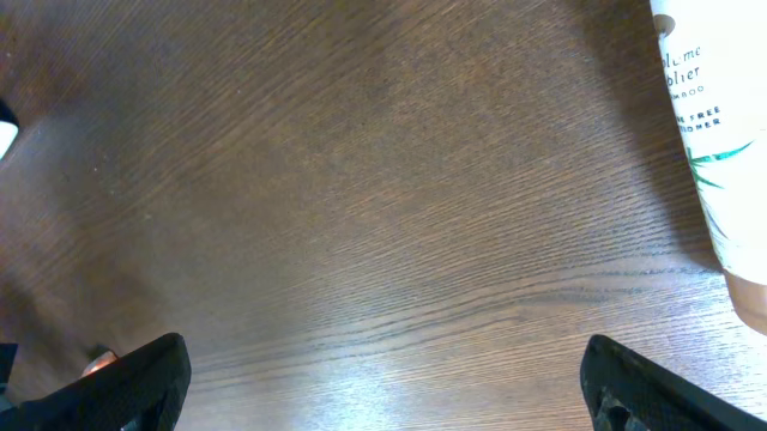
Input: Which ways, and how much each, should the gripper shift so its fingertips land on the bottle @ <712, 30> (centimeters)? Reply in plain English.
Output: Seen from the gripper's frame, the fingertips reach the bottle @ <712, 30> by moving 10 centimeters to the right, 7 centimeters up and 6 centimeters forward.
